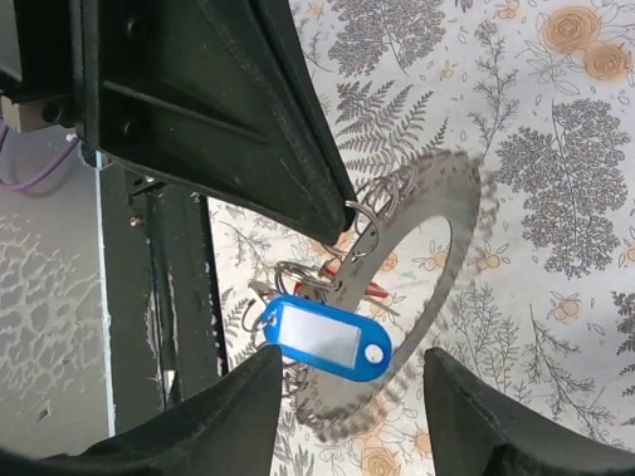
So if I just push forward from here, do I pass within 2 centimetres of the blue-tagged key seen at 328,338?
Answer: Yes.
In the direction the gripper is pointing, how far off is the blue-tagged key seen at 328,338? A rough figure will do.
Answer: Roughly 0.01 metres ahead of the tips.
